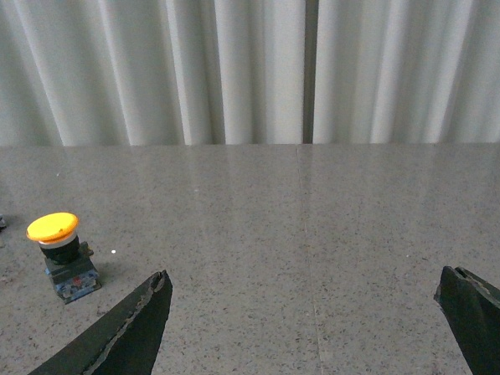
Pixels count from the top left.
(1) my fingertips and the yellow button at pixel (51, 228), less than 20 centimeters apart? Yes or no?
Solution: No.
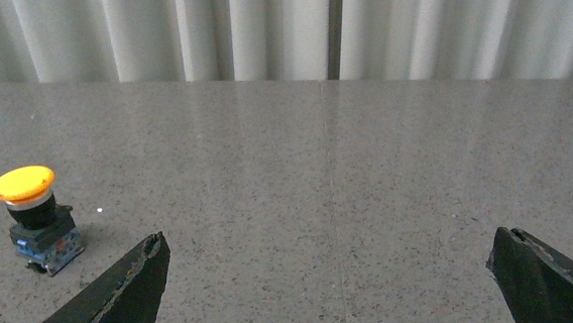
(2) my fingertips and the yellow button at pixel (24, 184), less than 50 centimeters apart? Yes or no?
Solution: Yes.
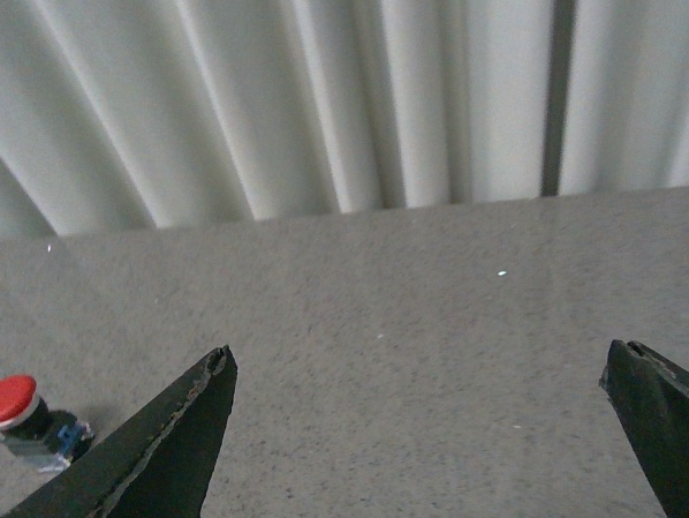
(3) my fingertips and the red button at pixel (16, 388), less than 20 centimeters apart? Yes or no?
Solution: No.
